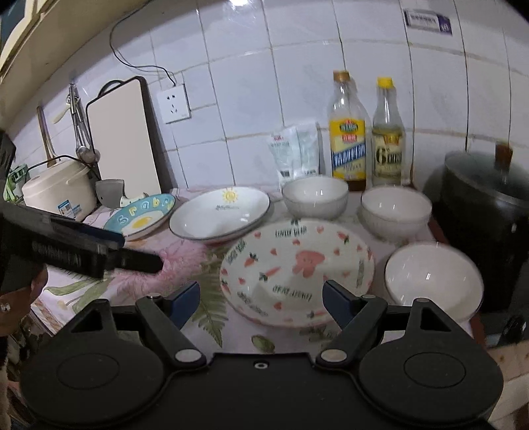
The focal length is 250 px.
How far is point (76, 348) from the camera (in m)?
0.049
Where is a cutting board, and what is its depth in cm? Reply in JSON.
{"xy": [122, 124], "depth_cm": 58.8}
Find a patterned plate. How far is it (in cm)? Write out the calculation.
Pixel: (274, 274)
Edges: (220, 283), (374, 264)
Apparent size = √((374 - 220)² + (283 - 264)²) = 155 px
Physical size ≈ 19.5 cm
Depth = focal length · physical size / apparent size = 250 · 19.5 / 155 = 31.5 cm
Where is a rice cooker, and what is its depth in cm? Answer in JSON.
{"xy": [61, 190], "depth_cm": 57.7}
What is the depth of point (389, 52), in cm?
36.9
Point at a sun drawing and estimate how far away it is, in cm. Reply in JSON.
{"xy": [230, 196], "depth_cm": 55.3}
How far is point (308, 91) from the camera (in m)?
0.473
